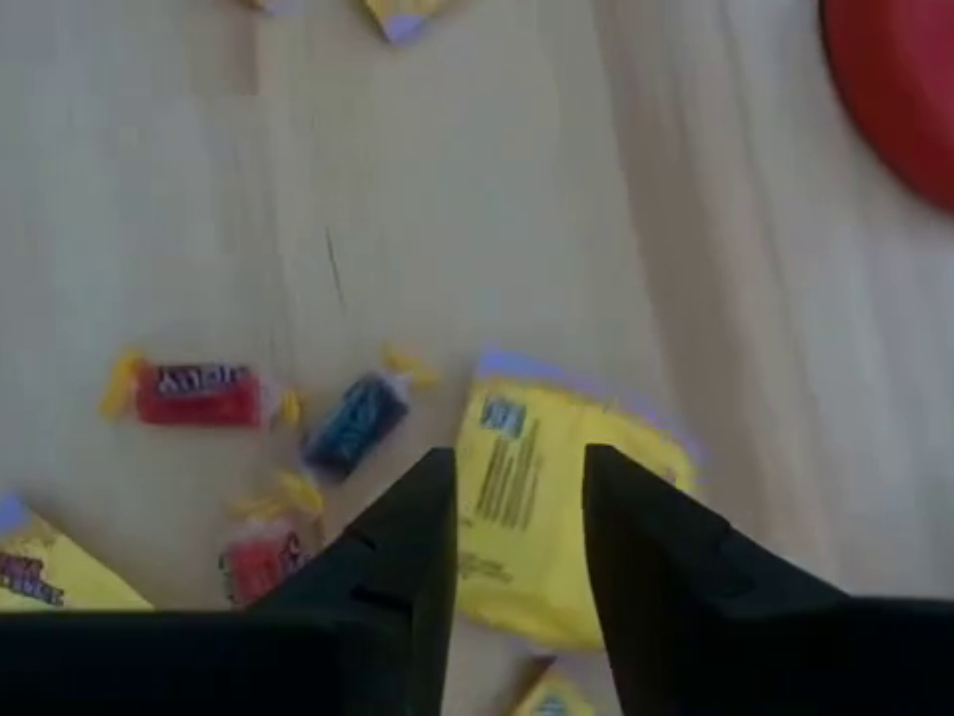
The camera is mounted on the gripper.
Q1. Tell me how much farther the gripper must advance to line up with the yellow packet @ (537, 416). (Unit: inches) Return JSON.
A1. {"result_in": 2.8}

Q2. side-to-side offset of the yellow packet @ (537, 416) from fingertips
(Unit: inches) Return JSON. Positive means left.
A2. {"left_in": -0.6}

